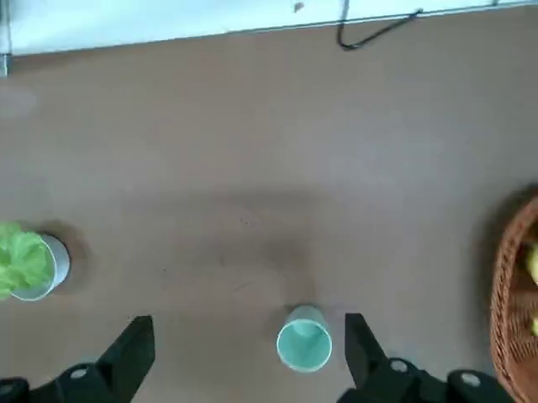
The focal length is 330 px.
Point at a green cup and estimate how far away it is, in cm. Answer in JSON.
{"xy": [303, 340], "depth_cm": 51.6}
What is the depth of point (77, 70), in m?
0.570
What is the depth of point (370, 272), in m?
0.515
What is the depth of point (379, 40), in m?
0.488
